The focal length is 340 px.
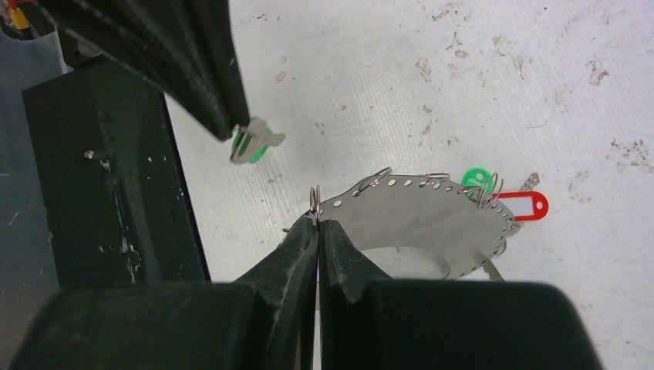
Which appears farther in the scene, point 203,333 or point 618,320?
point 618,320

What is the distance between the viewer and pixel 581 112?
0.261m

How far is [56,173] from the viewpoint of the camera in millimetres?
309

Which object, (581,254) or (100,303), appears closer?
(100,303)

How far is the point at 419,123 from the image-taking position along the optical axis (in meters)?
0.275

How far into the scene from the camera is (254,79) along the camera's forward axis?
298 mm

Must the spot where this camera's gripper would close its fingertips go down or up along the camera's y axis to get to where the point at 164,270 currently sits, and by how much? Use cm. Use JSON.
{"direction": "down", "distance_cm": 5.6}

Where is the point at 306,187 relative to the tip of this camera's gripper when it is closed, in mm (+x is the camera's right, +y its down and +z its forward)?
(-12, -15, 131)

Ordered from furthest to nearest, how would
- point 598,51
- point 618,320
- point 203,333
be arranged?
point 598,51 → point 618,320 → point 203,333

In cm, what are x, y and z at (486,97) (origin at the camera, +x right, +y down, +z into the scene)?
(13.2, -7.1, 27.1)

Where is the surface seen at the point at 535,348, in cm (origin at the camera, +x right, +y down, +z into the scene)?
(1.9, 1.5, 3.0)

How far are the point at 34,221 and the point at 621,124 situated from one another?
50.9 centimetres

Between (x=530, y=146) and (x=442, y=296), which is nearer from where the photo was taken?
(x=442, y=296)

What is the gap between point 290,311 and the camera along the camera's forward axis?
6.3cm

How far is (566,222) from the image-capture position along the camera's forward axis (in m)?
0.253

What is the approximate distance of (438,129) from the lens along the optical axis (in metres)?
0.273

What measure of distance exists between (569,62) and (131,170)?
0.384m

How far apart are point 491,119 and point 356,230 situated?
0.171 meters

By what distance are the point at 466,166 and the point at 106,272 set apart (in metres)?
0.320

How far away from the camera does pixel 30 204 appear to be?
310mm

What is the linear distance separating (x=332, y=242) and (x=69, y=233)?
303mm

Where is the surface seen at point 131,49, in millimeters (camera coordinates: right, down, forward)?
(-74, -52, 127)

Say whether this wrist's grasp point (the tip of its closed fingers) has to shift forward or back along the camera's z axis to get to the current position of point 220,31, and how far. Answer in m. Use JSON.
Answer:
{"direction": "back", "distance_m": 0.035}

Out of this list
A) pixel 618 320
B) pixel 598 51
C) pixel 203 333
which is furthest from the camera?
pixel 598 51

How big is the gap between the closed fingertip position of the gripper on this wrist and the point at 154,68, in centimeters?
9.1

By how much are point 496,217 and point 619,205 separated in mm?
116

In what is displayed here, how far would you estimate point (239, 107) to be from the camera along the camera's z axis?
0.134 meters
